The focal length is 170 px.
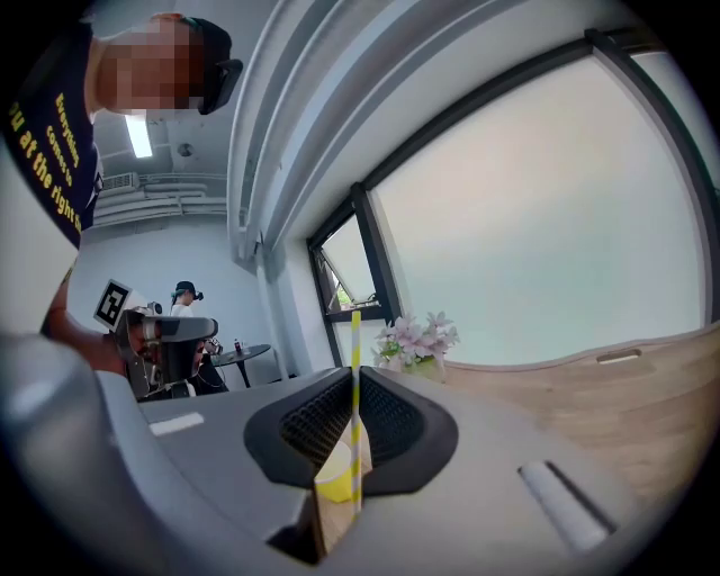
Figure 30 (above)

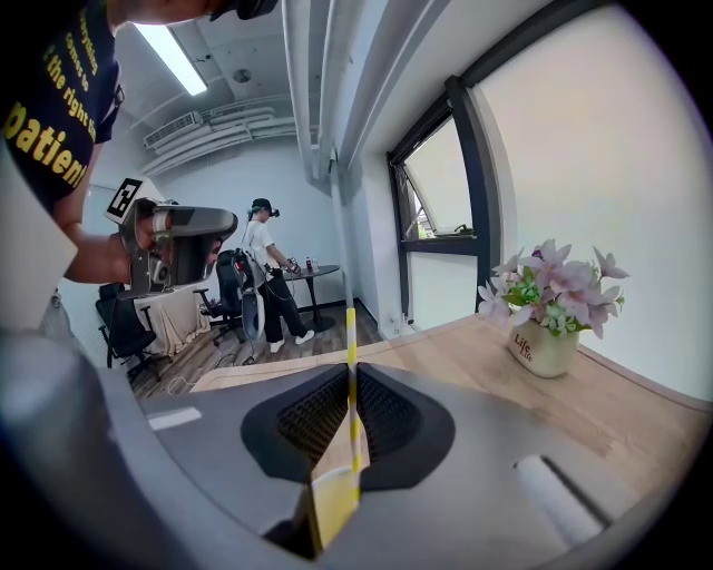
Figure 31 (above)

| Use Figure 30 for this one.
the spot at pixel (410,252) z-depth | 0.96m |
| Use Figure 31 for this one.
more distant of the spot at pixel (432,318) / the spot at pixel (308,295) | The spot at pixel (308,295) |
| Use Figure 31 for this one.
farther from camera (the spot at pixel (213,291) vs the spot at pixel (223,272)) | The spot at pixel (213,291) |
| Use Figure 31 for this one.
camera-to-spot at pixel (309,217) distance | 2.32m |
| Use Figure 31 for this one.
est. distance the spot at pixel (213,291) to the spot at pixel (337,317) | 2.03m |
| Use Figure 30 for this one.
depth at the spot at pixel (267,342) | 2.26m |
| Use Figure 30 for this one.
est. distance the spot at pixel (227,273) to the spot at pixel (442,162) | 2.75m |
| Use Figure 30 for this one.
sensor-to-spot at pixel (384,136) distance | 0.72m |
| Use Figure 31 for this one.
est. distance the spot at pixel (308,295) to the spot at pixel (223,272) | 1.25m |
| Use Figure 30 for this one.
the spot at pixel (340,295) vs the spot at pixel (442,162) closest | The spot at pixel (442,162) |
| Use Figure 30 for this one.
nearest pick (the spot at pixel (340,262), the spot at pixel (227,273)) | The spot at pixel (340,262) |
